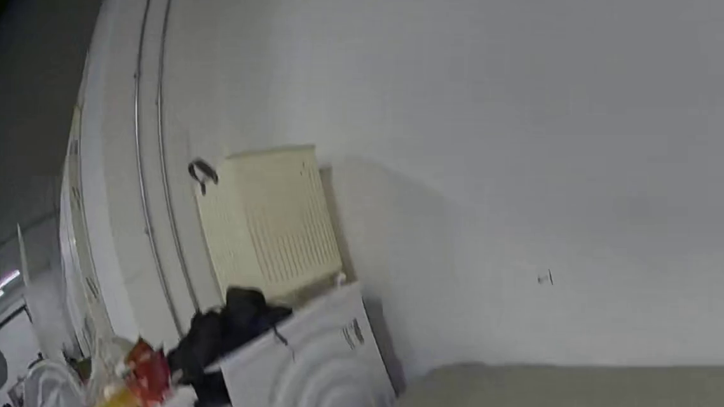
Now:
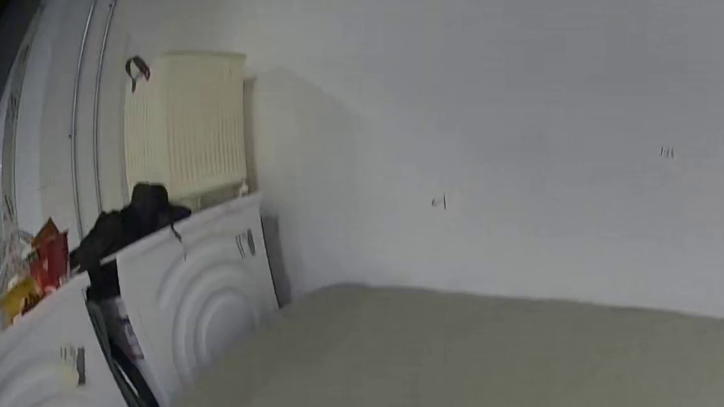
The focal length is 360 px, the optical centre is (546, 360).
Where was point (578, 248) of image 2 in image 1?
[691, 312]
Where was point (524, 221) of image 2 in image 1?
[634, 290]
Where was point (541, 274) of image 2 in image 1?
[657, 341]
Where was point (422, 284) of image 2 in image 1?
[536, 359]
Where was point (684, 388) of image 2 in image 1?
out of view
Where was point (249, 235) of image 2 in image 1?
[355, 324]
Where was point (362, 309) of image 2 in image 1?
[481, 394]
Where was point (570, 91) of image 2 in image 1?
[660, 149]
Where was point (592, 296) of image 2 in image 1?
[709, 357]
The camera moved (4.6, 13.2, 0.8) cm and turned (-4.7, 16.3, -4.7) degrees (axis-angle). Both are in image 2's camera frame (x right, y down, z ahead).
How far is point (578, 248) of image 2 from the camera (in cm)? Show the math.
Same point in image 1: (691, 312)
Lens distortion: too large to triangulate
Estimated depth ≈ 102.5 cm
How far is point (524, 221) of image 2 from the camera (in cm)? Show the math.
Same point in image 1: (634, 290)
Lens distortion: too large to triangulate
Estimated depth ≈ 98.8 cm
